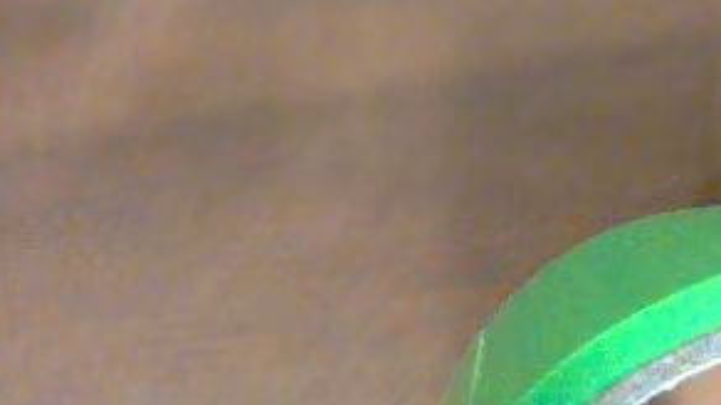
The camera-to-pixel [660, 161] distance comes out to twenty-six centimetres.
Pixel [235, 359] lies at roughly twenty-eight centimetres from the camera.
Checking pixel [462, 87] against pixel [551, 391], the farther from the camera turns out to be pixel [462, 87].
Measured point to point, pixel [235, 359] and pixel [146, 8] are thirteen centimetres apart.
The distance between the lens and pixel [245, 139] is twenty-nine centimetres.
